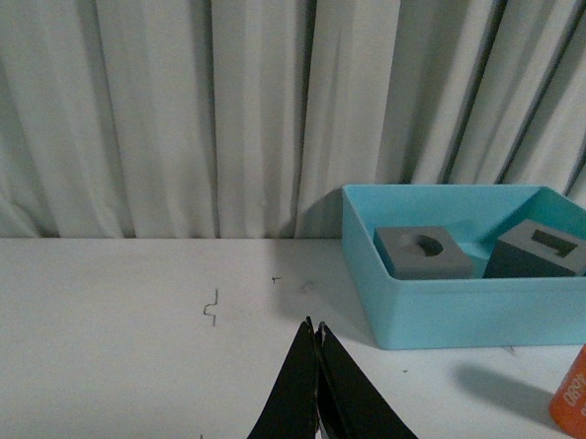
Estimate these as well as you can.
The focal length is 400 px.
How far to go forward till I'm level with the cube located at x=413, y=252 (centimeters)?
33.1 cm
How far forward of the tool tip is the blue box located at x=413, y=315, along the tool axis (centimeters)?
23.7 cm
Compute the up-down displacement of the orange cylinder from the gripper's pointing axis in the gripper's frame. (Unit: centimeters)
Down: 23.6 cm
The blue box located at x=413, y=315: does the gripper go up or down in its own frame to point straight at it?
Down
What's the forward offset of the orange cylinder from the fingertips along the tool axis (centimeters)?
15.1 cm
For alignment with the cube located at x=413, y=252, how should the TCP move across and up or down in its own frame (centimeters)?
Right: 16.7 cm, down: 18.0 cm
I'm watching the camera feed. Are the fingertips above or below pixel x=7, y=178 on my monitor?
Below
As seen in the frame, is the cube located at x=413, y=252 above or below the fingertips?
Above
